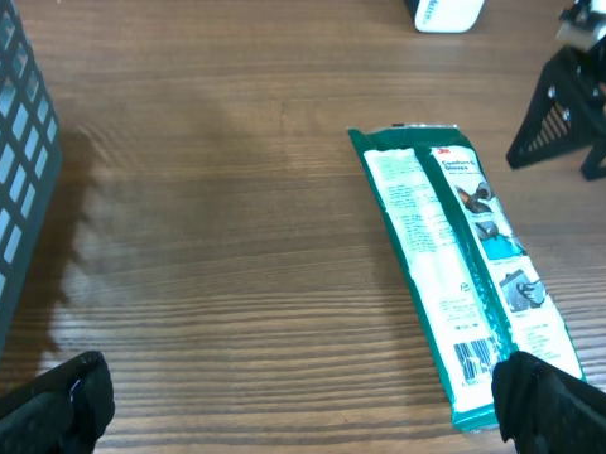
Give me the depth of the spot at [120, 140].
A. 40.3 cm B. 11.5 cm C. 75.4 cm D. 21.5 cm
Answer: A. 40.3 cm
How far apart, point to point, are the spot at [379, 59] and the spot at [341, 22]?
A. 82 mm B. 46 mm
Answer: A. 82 mm
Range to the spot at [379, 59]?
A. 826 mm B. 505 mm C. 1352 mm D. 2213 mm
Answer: B. 505 mm
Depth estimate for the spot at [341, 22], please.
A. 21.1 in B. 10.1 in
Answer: A. 21.1 in
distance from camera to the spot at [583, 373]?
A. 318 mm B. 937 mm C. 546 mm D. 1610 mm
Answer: A. 318 mm
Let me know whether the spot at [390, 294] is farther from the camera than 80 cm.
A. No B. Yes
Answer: A. No
